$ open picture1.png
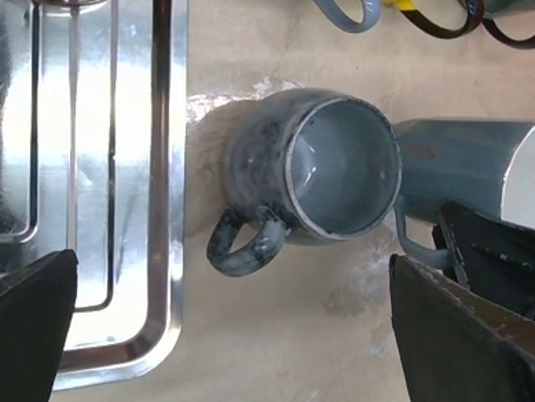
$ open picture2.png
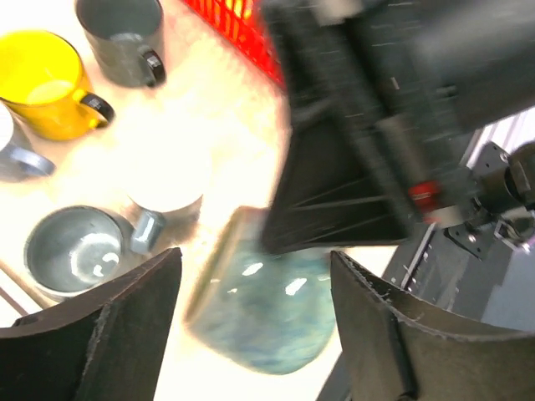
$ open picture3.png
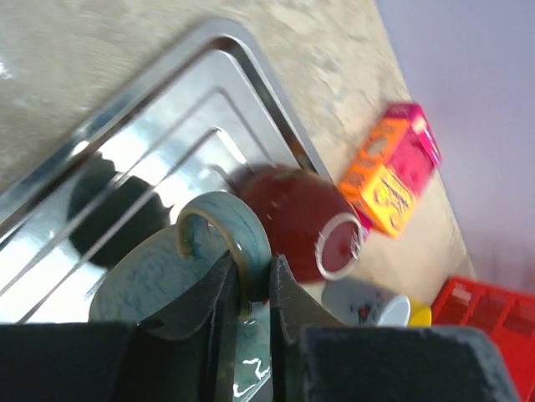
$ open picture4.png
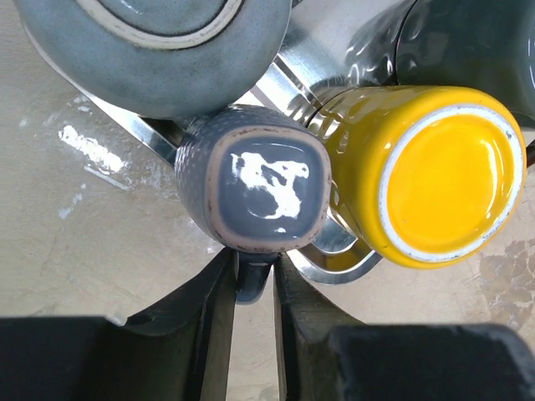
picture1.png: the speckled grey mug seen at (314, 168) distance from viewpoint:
38 centimeters
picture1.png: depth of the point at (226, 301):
36 centimeters
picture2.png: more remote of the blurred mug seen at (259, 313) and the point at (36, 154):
the point at (36, 154)
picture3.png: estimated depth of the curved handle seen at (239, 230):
12 centimeters
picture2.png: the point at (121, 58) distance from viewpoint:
36 centimeters
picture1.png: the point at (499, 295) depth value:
27 centimeters
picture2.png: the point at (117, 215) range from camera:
31 centimeters
